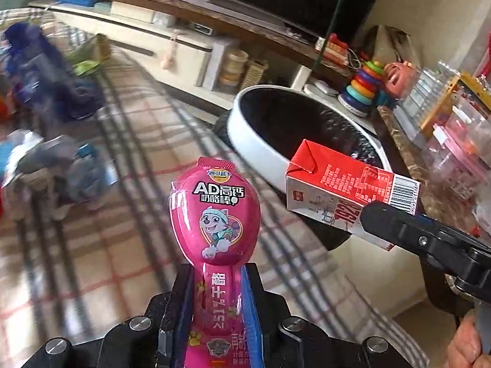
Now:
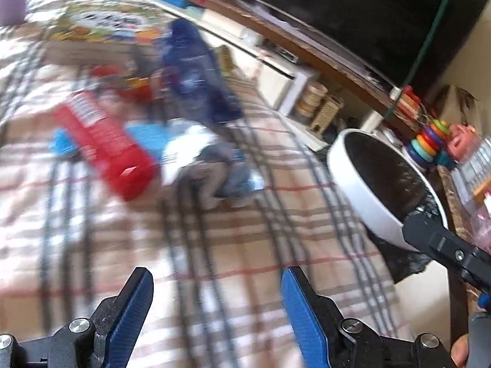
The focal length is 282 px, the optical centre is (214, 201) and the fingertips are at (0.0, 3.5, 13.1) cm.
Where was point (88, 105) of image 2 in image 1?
out of view
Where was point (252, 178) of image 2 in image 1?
[108, 172]
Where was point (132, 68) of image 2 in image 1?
out of view
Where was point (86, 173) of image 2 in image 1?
out of view
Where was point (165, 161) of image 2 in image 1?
[5, 181]
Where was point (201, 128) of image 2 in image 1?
[32, 134]
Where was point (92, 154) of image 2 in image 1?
out of view
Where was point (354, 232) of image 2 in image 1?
[260, 202]
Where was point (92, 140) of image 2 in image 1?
out of view
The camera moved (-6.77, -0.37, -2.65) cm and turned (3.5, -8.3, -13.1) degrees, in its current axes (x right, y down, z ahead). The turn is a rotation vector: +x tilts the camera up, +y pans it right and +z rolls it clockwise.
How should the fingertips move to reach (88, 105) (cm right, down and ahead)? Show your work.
Match in image 1: out of view, so can't triangulate
Depth by eye ≈ 17.6 cm
Right of the camera ≈ -8.9 cm
Down from the camera ≈ -6.7 cm
Offset = (right, down, depth) - fingertips = (-8.9, -6.7, 17.6) - (0.0, 3.5, 13.1) = (-8.9, -10.2, 4.5) cm
Between the fingers? no
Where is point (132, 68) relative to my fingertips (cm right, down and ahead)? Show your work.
Match in image 1: out of view, so can't triangulate
Depth by eye ≈ 22.4 cm
Right of the camera ≈ -7.4 cm
Down from the camera ≈ -11.9 cm
Offset = (right, down, depth) - fingertips = (-7.4, -11.9, 22.4) - (0.0, 3.5, 13.1) = (-7.4, -15.4, 9.3) cm
Between the fingers? no
